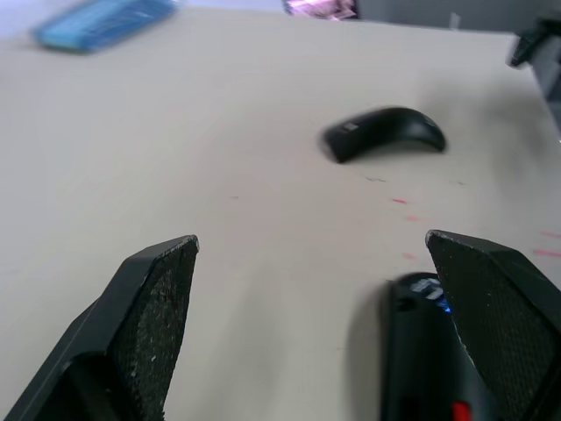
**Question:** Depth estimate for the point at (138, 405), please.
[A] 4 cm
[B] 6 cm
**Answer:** [B] 6 cm

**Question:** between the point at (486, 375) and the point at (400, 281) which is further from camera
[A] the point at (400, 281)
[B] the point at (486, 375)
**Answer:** [A] the point at (400, 281)

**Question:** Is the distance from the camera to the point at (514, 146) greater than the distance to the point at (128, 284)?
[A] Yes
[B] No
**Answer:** [A] Yes

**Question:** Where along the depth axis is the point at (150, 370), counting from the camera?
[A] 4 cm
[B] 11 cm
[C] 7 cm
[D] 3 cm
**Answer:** [C] 7 cm

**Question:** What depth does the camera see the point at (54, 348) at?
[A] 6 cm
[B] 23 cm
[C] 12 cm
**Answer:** [A] 6 cm

